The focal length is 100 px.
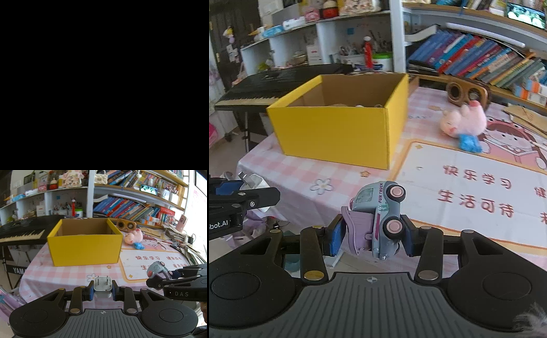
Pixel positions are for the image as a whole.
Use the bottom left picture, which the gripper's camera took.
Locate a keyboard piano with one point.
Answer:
(22, 232)

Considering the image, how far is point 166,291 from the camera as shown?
0.114 meters

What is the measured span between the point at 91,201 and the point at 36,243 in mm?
495

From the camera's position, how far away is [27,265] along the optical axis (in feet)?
3.318

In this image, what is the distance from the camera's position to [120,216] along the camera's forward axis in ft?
2.608

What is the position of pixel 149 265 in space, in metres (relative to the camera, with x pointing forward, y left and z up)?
(0.377, -0.193, -0.027)

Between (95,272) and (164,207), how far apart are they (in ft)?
3.173

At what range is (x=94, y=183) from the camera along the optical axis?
55.7 centimetres

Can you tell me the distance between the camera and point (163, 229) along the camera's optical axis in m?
0.790

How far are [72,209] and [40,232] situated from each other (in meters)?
0.321

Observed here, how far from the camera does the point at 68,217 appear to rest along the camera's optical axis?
76.8 cm

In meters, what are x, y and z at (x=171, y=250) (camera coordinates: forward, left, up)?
(0.531, -0.455, 0.063)

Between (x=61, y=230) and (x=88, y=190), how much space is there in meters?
0.404

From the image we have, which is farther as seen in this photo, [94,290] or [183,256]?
[183,256]

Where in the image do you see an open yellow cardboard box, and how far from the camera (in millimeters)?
(84, 249), 300 millimeters

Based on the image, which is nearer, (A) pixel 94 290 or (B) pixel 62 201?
(A) pixel 94 290

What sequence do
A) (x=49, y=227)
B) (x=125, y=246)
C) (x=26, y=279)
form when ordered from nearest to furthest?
(x=26, y=279)
(x=125, y=246)
(x=49, y=227)

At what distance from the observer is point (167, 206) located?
2.853ft

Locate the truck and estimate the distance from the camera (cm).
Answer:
(158, 271), 17.2 cm

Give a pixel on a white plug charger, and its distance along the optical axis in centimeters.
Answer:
[103, 287], 12.6 centimeters

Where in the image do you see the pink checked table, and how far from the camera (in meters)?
[62, 273], 0.300 meters

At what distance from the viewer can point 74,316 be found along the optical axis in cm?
5.3
